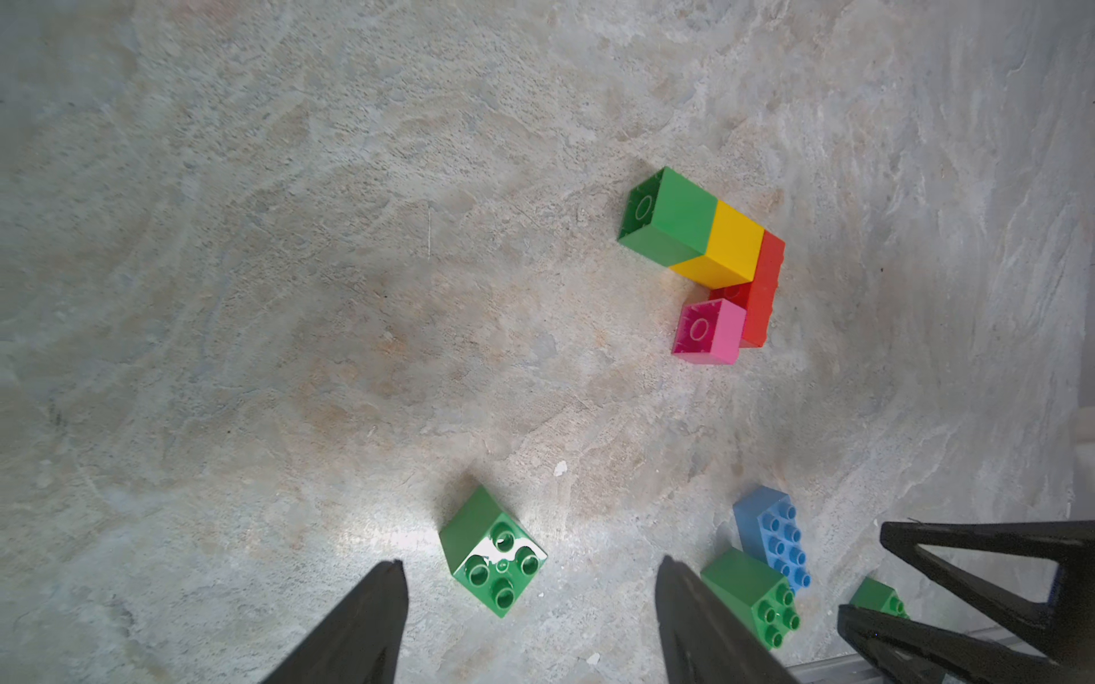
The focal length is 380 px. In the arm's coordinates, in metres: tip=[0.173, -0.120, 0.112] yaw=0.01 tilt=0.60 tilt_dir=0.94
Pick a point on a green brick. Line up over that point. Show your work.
Green brick: at (495, 557)
Where the gripper would land: (454, 470)
Error right in the image ≈ 0.011 m
Error up in the image ≈ -0.027 m
Image right, in the arm's axes = (cos(yaw), sin(yaw)) = (cos(0.01), sin(0.01)) = (1.000, 0.010)
Image up, in the arm's axes = (-sin(yaw), cos(yaw)) = (-0.010, 1.000)
Move = error right * image right + error up * image up = 0.011 * (1.000, 0.010) + (-0.027) * (-0.010, 1.000) = (0.011, -0.027) m
Target = tip + move = (0.173, -0.120) + (0.011, -0.027) = (0.184, -0.147) m
Length of the move = sqrt(0.011^2 + (-0.027)^2) = 0.029 m
Lined up before moving (within 0.02 m)? 0.029 >= 0.02, so no
